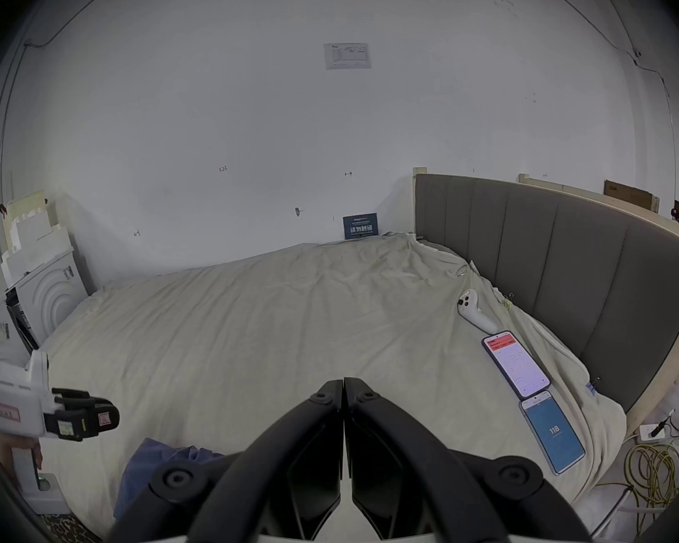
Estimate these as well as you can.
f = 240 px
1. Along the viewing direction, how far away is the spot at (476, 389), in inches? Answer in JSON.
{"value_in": 13}
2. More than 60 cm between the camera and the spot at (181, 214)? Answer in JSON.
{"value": true}
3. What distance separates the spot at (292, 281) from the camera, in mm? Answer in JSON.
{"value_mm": 797}
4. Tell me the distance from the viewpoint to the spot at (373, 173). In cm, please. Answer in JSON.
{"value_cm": 112}
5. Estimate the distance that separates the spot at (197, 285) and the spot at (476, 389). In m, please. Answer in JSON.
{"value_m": 1.01}
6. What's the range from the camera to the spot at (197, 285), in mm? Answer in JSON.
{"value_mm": 877}
